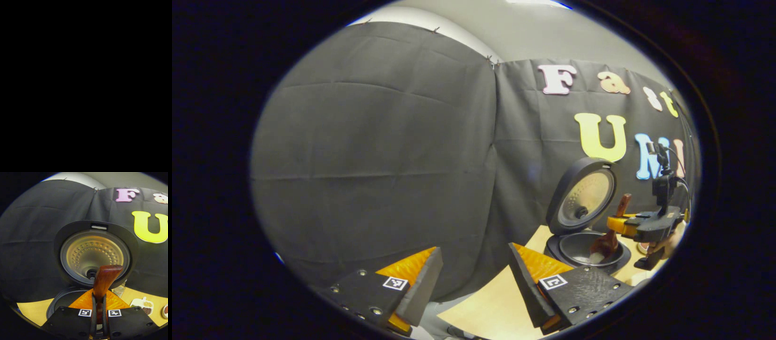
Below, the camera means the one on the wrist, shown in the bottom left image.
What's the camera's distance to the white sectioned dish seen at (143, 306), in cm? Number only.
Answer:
23.0
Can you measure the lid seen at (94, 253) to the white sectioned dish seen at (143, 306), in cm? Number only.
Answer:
46.3
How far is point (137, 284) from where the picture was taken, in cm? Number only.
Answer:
48.6
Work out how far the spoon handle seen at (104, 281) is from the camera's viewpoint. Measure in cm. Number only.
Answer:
8.6
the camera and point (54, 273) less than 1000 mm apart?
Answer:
yes
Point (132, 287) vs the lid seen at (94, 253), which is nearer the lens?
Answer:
lid seen at (94, 253)
